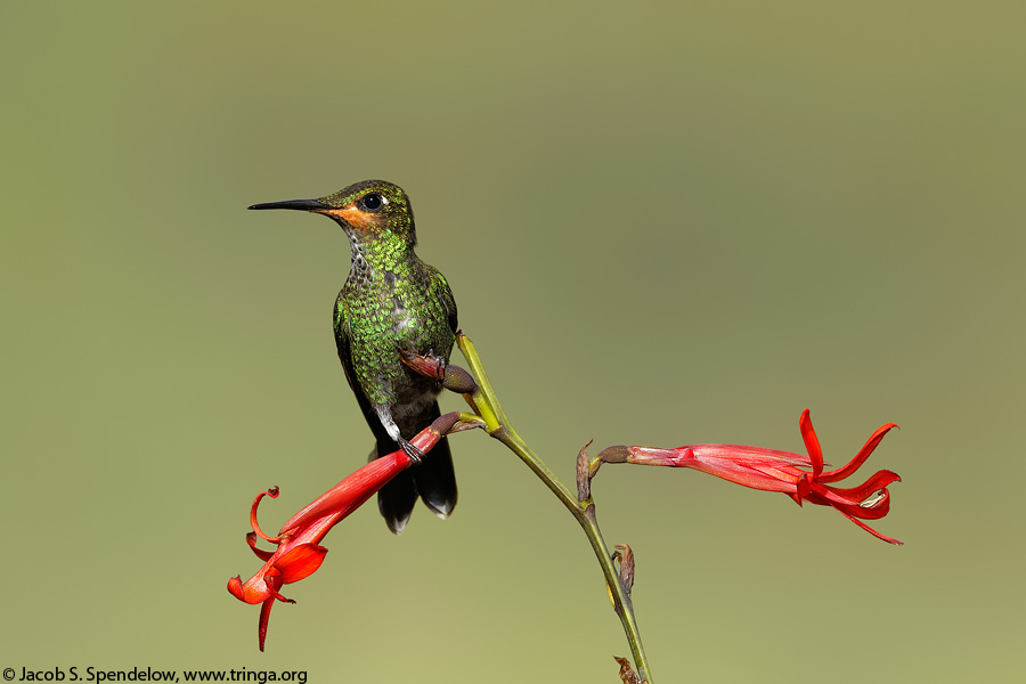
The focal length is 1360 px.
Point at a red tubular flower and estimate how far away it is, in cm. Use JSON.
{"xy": [783, 473], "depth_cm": 37.2}
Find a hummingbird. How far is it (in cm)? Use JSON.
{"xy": [387, 331], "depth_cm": 42.5}
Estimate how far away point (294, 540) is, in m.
0.37
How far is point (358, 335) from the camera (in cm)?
43.0
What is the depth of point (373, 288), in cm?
42.4
